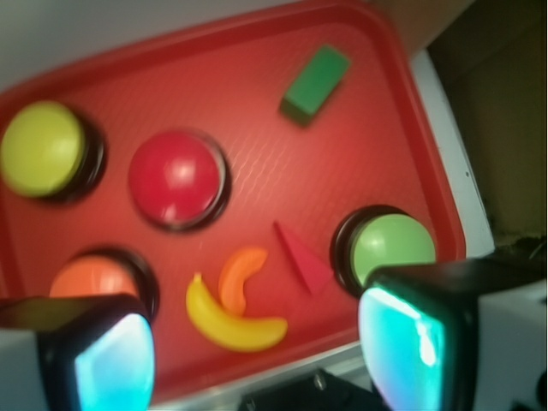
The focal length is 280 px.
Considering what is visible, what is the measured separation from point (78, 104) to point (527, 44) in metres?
0.385

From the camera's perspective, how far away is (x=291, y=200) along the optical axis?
0.821 feet

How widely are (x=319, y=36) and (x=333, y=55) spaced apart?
4.6 cm

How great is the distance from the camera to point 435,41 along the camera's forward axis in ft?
0.885

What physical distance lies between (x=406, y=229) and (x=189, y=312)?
18.6 cm

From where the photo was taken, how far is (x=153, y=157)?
0.215m

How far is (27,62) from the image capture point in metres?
0.244

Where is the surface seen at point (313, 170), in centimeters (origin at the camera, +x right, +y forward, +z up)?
(4.8, 25.4, 3.5)

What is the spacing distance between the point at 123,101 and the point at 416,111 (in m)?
0.265

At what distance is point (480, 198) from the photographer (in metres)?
0.267

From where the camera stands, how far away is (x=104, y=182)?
24.2cm

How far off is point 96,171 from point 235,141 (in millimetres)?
122

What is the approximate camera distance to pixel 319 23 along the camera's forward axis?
26.4 centimetres

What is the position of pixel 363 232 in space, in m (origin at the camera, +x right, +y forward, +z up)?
(0.081, 0.221, -0.018)

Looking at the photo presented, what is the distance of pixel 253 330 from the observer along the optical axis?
0.741ft

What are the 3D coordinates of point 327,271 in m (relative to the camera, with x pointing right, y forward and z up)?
(0.052, 0.218, -0.048)

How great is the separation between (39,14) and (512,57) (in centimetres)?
44.1

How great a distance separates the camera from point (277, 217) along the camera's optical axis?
0.814ft
